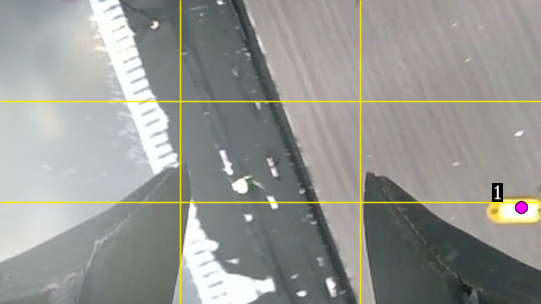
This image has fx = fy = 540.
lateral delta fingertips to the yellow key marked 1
right: 21 centimetres
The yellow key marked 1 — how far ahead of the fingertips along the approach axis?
16 centimetres
